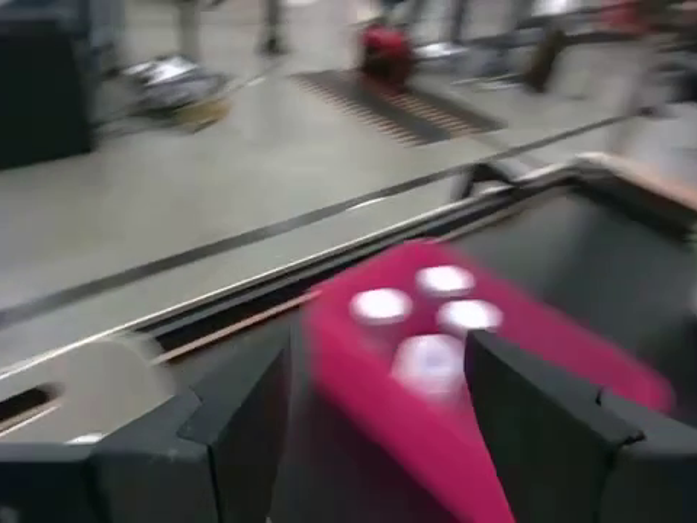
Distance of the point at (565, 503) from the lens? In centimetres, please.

about 6.8 centimetres

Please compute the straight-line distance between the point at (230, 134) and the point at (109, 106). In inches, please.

about 27.4 inches

